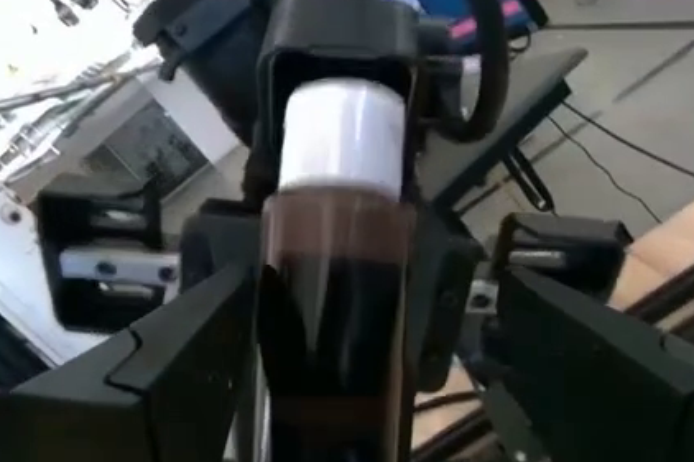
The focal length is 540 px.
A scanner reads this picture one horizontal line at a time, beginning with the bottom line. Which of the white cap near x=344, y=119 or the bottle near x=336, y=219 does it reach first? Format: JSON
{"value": "the bottle"}

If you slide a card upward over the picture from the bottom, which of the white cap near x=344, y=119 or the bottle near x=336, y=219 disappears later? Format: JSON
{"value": "the white cap"}

